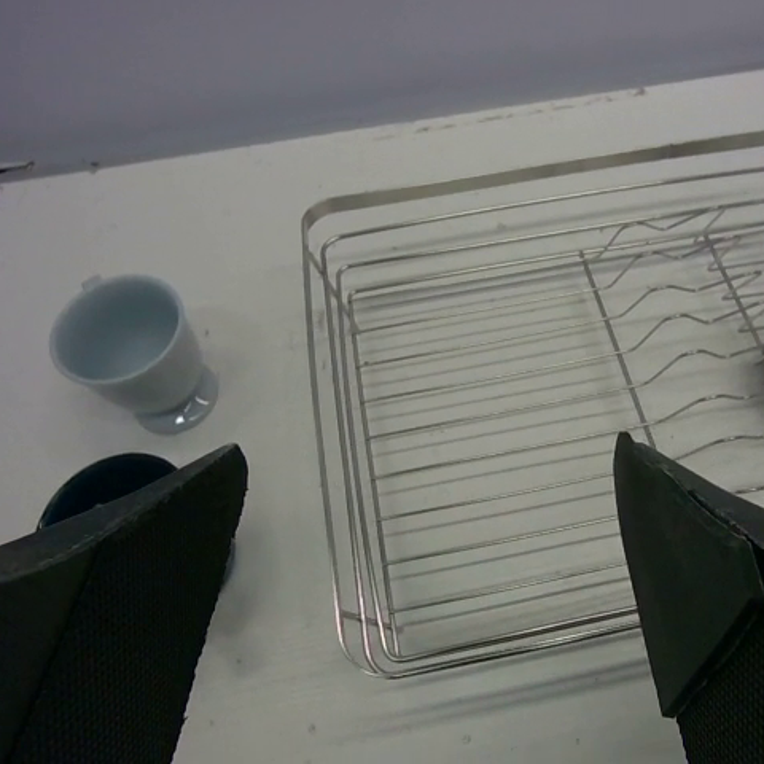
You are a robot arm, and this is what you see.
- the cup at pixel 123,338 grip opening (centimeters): 7.9
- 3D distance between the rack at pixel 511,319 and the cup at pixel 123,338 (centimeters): 28.8
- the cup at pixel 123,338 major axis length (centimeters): 11.7
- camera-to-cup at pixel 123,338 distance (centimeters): 42.8
